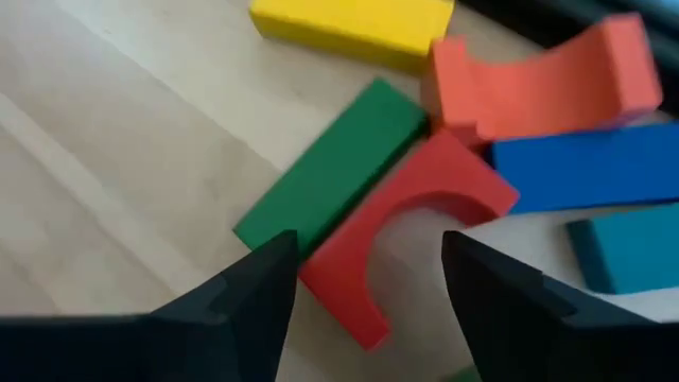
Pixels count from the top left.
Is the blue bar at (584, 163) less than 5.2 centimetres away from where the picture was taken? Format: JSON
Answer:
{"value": false}
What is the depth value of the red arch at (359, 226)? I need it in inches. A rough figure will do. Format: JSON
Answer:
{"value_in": 4}
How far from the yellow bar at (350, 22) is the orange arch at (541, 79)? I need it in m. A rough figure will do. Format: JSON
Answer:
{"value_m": 0.07}
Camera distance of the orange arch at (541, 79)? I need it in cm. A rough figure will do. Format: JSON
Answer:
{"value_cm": 12}
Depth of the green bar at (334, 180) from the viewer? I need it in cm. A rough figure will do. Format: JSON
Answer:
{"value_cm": 12}
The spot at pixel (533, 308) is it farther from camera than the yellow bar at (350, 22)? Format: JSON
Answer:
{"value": false}
